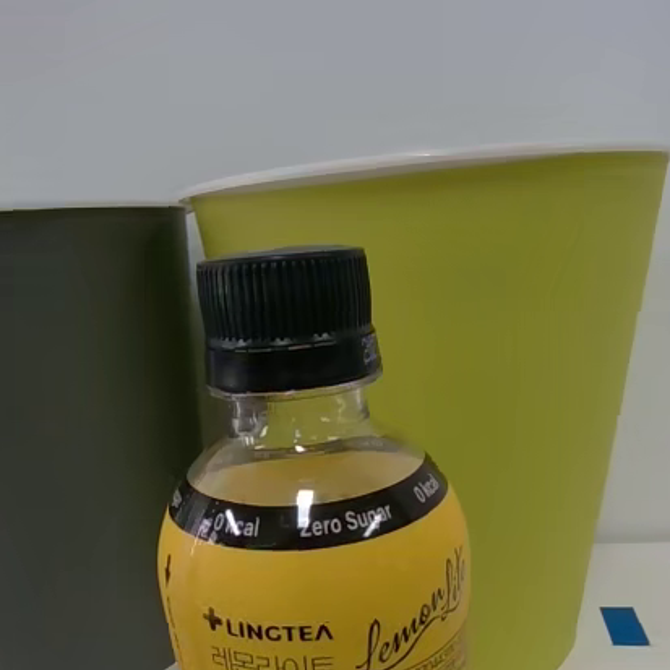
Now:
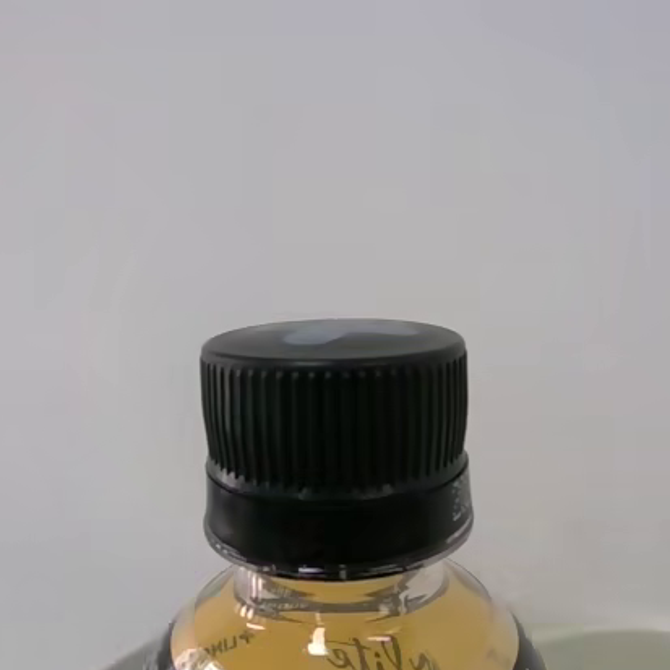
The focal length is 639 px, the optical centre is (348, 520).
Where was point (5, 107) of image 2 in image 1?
out of view
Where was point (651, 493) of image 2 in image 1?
[397, 12]
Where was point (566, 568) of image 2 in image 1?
[325, 116]
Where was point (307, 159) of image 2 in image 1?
out of view
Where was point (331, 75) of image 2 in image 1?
out of view
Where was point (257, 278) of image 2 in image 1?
out of view
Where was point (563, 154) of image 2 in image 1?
out of view
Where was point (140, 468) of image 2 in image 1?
out of view
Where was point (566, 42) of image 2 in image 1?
out of view
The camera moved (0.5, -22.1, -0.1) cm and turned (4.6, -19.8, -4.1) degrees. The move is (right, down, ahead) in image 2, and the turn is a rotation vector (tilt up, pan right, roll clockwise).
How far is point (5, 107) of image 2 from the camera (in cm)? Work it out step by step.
Same point in image 1: out of view, so can't triangulate
Depth by eye ~ 37.2 cm
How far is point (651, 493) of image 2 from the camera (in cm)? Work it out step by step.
Same point in image 1: (397, 12)
Lens distortion: too large to triangulate
Depth by eye ~ 32.1 cm
